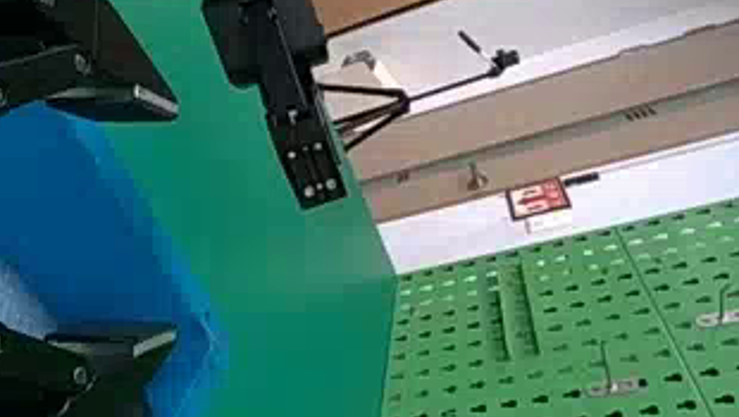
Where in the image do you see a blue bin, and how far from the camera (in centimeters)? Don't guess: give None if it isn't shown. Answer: (82,187), 30 cm
